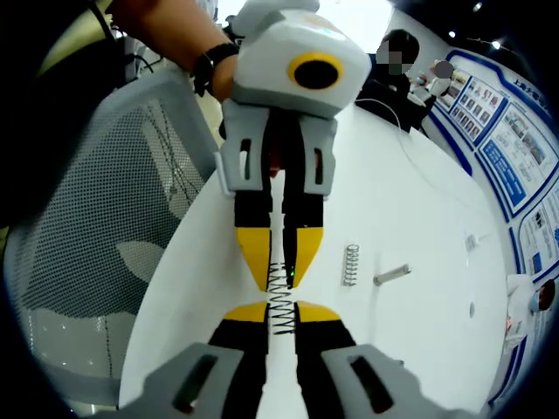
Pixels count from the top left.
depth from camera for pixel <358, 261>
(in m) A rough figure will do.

0.22 meters

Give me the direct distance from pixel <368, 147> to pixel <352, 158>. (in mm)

81 millimeters

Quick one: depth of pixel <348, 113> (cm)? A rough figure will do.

45 centimeters

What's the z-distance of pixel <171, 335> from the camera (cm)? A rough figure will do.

14 centimeters

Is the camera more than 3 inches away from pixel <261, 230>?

yes

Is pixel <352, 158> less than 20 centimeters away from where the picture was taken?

no

